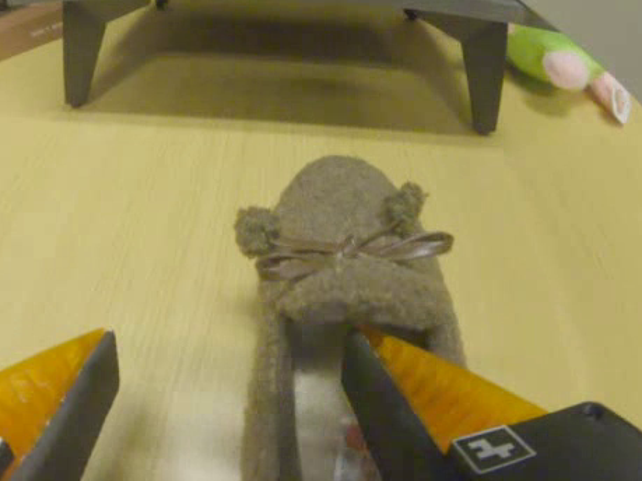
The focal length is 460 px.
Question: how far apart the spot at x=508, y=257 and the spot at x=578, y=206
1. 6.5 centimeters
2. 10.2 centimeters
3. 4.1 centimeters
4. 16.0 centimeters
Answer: 2

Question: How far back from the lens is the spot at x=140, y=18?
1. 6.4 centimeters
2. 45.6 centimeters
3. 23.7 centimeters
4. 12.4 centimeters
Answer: 2

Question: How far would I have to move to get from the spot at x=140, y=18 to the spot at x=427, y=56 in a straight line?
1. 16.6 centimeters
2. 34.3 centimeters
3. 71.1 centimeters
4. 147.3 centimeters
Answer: 2

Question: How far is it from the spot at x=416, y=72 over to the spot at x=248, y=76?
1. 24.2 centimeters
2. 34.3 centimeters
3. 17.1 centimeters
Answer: 3

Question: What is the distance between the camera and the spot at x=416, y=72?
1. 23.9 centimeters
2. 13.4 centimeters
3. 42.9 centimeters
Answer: 3

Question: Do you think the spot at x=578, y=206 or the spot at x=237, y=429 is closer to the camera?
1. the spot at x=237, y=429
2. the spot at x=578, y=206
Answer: 1

